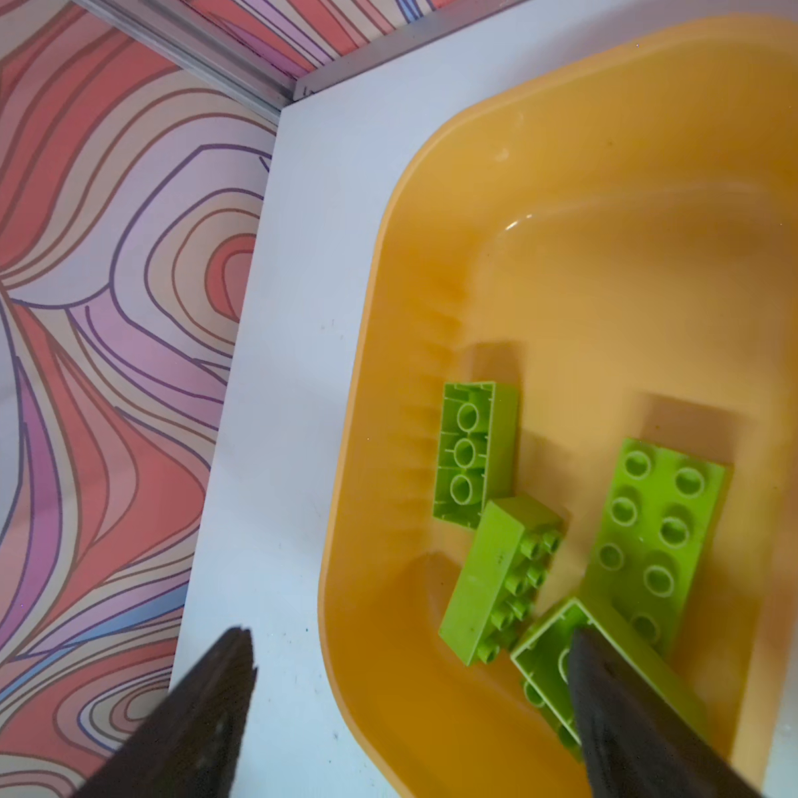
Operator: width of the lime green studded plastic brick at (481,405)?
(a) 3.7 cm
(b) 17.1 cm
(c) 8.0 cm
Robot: a
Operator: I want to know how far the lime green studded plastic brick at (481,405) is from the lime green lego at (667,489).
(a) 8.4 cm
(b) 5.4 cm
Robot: a
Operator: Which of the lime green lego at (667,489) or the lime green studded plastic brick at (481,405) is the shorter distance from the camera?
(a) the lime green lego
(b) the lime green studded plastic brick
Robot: a
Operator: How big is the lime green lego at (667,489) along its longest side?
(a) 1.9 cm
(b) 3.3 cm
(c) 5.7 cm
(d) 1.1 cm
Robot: c
